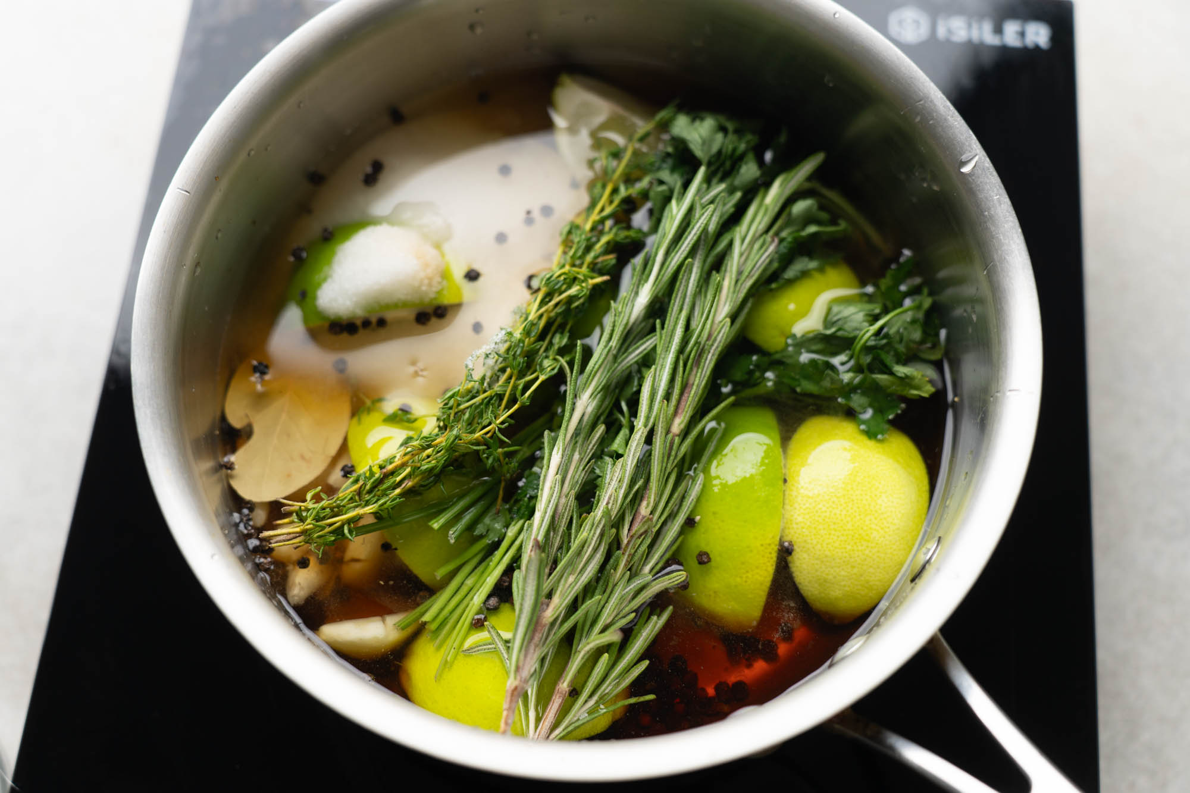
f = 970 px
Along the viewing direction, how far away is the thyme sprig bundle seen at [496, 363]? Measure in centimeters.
Around 25.0 cm.
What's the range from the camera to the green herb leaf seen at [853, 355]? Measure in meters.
Close to 0.267 m.
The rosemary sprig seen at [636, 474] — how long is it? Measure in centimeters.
16.1 cm, roughly.
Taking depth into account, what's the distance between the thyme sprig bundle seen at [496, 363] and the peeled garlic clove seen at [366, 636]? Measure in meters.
Around 0.082 m.
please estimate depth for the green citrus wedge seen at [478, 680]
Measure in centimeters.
I'd say 24.3 cm.
